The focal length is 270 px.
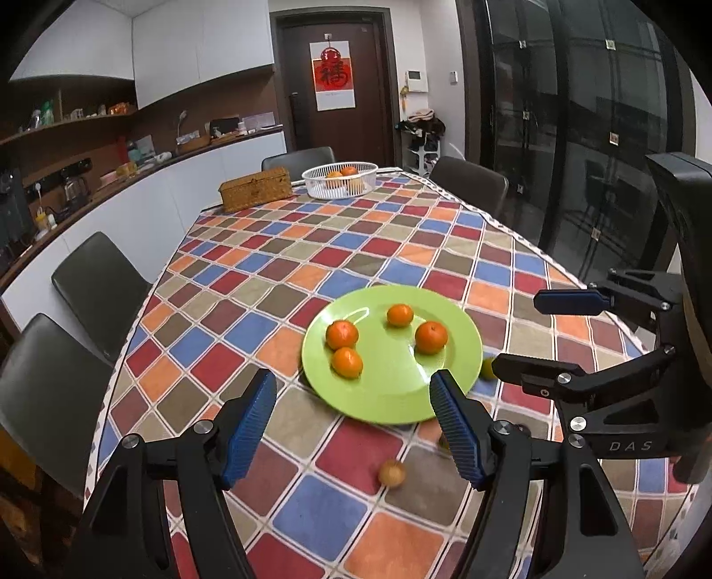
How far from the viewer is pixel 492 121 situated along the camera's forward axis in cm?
141.0

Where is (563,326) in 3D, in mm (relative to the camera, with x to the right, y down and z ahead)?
(325, 37, 332)

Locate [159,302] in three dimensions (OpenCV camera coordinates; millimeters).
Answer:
(-410, 0, 478)

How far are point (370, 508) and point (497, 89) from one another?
84.09 inches

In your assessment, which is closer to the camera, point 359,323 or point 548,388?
point 548,388

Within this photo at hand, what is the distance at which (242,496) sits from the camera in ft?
0.67

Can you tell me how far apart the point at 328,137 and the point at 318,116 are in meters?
0.22

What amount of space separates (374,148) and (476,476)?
2610mm

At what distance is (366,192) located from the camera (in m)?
0.83

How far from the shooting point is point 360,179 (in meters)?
0.78

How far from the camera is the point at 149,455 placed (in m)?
0.06

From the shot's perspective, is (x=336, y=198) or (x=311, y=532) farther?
(x=336, y=198)

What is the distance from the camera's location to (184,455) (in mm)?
61

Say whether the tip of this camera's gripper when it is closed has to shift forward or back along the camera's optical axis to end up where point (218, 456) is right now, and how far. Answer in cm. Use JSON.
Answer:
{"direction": "back", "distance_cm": 6.5}

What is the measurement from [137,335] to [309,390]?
0.38 metres

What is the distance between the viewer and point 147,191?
1.18m

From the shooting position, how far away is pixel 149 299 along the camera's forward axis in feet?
1.61

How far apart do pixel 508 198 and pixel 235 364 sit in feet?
6.36

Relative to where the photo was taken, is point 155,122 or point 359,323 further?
point 155,122

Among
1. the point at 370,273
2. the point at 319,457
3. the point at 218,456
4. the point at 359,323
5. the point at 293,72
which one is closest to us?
the point at 218,456

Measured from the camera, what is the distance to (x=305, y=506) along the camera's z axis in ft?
0.65

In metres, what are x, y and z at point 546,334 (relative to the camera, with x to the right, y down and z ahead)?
(0.282, 0.047, 0.325)

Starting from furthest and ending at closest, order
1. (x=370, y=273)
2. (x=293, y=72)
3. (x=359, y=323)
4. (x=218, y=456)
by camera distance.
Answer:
1. (x=293, y=72)
2. (x=370, y=273)
3. (x=359, y=323)
4. (x=218, y=456)

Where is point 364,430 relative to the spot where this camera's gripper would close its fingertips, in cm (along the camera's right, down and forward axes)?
(1.2, 9.5, 12.8)

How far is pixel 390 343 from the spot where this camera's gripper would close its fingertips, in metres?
0.22

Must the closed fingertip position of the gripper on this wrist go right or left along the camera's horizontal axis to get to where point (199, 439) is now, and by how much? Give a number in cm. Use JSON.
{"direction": "left", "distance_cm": 4.8}

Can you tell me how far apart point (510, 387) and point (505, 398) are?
17 mm
